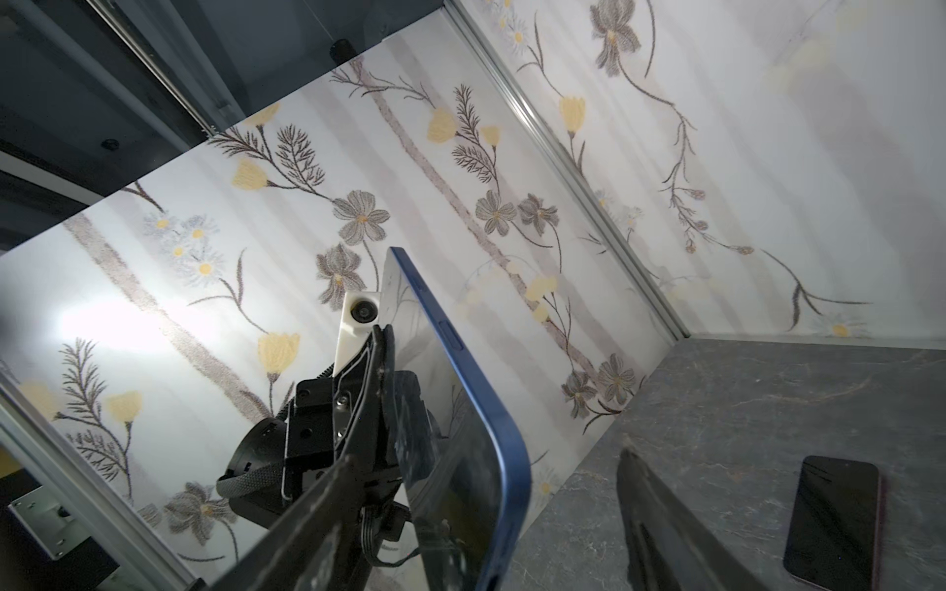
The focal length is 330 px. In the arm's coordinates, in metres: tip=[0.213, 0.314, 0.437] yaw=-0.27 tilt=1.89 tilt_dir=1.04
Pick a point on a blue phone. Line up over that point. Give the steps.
Blue phone: at (458, 440)
Spot straight below the gripper: (481, 474)
Gap right in the picture ≈ 0.001 m
Gap up in the picture ≈ 0.001 m
Picture right, in the arm's axes = (cos(yaw), sin(yaw)) = (cos(-0.27), sin(-0.27)) = (0.964, -0.267)
Picture up, in the arm's axes = (-sin(yaw), cos(yaw)) = (0.267, 0.964)
Move = gap right × picture right + gap up × picture up = 0.001 × (0.964, -0.267) + 0.001 × (0.267, 0.964) = (0.001, 0.001) m
Target = tip + move = (0.213, 0.314) + (0.001, 0.001) = (0.214, 0.315) m
Distance to move = √(0.001² + 0.001²) = 0.001 m
Lined up before moving (within 0.02 m)? 0.001 < 0.02, so yes
